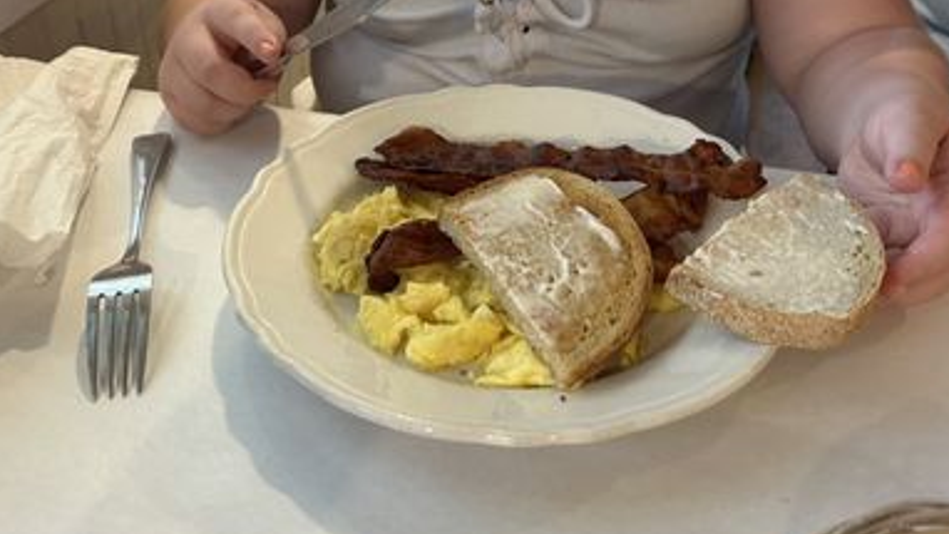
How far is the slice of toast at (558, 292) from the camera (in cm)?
52.8
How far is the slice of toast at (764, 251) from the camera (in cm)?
52.1
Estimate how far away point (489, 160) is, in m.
0.613
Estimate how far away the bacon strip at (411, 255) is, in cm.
55.5
